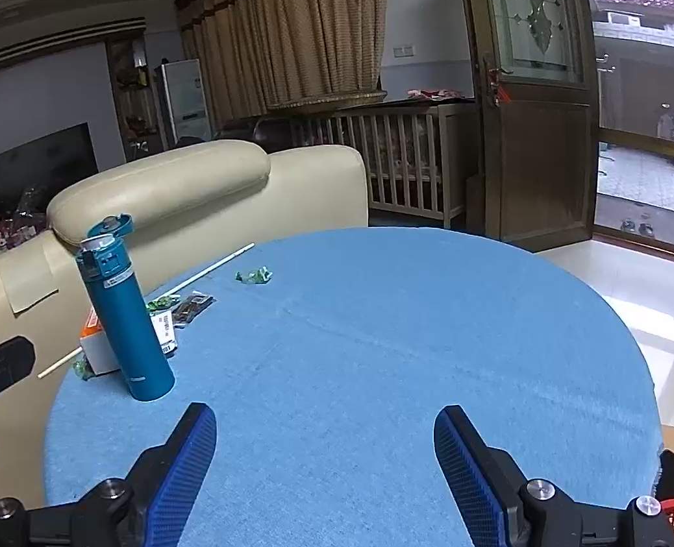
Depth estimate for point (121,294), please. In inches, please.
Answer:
Approximately 15.9 inches.
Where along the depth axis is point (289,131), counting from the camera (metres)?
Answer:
Close to 2.957 metres.
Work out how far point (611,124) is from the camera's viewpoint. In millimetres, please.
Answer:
2130 millimetres.
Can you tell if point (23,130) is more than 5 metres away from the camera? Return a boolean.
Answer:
False
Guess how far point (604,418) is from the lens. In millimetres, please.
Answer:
Maybe 352 millimetres.
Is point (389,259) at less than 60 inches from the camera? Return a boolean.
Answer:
True
